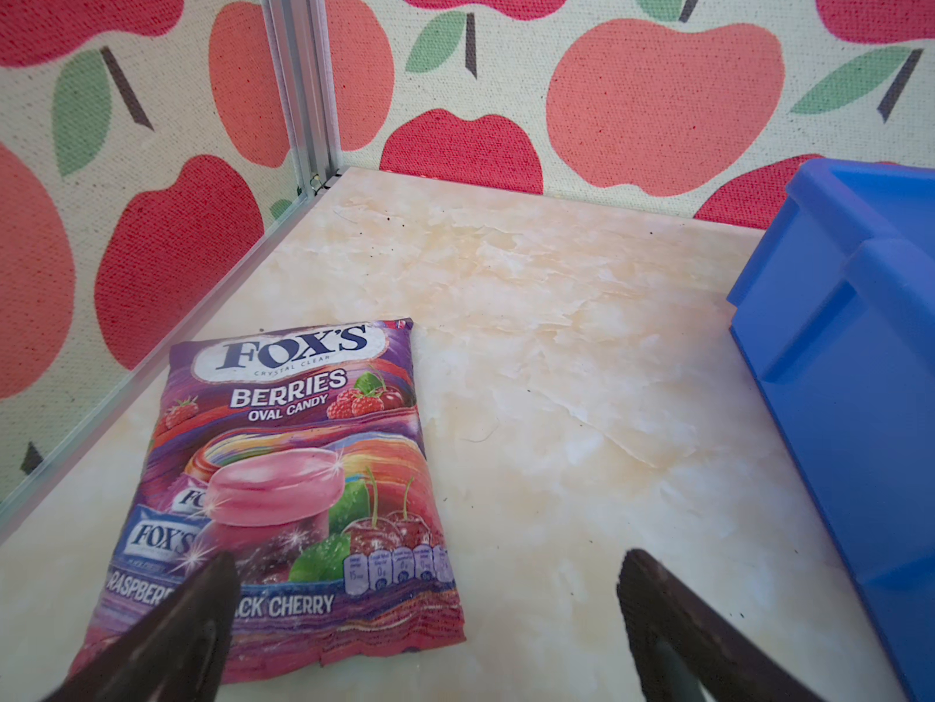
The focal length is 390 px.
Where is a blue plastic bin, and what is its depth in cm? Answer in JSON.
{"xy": [865, 296], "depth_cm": 15.1}
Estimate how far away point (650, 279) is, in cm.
29.6
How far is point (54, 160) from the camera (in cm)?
21.4
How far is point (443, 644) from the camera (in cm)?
13.6
